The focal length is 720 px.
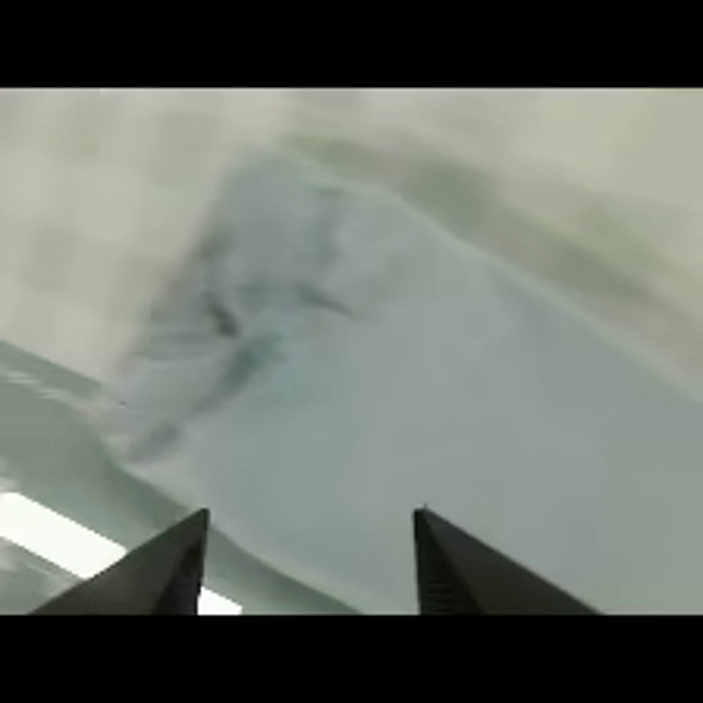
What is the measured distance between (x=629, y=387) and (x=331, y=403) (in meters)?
0.142

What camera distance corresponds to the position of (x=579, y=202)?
301mm

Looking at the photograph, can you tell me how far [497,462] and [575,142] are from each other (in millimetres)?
142

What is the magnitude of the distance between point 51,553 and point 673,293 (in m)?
0.418

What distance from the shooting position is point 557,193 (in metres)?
0.305

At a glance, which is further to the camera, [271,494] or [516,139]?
[271,494]

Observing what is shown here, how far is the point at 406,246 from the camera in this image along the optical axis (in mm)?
343

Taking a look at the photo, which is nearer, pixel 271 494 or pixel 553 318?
pixel 553 318

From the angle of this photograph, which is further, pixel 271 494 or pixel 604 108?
pixel 271 494

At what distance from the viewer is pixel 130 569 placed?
0.150m

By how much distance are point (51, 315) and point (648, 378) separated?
1.151 ft

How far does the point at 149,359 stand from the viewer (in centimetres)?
43.5

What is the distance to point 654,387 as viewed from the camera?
29.3 centimetres

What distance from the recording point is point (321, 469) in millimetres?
381

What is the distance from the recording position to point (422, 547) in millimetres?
186

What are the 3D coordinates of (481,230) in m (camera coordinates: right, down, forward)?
(0.079, -0.072, 0.323)

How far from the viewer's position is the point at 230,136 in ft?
1.272

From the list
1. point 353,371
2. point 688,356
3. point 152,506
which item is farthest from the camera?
point 152,506

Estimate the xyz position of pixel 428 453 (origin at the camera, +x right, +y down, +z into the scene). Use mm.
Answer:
(60, 30, 348)

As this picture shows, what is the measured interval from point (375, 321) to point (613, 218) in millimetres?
116

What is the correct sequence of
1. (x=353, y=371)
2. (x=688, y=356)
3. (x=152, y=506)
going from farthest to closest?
(x=152, y=506) → (x=353, y=371) → (x=688, y=356)

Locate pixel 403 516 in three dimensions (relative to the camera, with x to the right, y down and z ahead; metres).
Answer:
(0.049, 0.062, 0.359)

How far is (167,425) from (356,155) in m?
0.192
